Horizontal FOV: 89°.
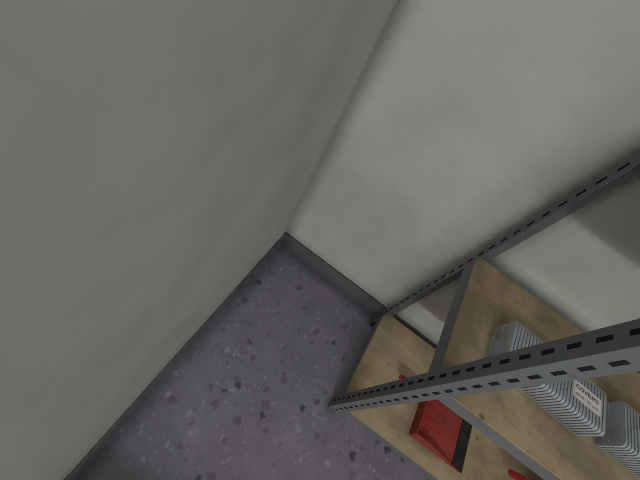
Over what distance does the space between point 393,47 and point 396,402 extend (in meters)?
0.802

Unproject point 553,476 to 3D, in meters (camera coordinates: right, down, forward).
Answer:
(0.461, 0.467, 0.643)

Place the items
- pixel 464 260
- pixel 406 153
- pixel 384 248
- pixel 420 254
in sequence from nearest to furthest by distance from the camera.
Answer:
pixel 406 153 → pixel 464 260 → pixel 420 254 → pixel 384 248

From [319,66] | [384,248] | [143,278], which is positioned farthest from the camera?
[384,248]

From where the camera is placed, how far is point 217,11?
23.4 cm

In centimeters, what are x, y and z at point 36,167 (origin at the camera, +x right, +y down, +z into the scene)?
(-16.6, -4.2, 19.0)

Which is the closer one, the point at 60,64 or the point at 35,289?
the point at 60,64

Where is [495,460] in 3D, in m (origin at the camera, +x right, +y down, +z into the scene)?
(0.612, 0.769, 1.136)

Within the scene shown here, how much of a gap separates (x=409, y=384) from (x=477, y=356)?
161mm

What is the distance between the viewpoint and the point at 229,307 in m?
1.182

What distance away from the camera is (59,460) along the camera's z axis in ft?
2.055

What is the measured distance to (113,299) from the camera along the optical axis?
385 millimetres

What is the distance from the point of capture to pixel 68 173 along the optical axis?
21.3 centimetres

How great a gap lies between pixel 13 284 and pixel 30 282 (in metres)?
0.014

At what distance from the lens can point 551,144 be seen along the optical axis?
25.16 inches

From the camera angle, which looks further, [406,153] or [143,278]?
[406,153]

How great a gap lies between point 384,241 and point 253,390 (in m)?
0.653

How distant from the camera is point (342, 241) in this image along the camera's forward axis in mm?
1164

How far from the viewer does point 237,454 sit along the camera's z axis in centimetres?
97.8

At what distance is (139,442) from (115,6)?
3.582ft

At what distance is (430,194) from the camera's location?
33.57 inches

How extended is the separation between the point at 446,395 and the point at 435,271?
0.451 metres

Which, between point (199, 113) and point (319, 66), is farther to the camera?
point (319, 66)
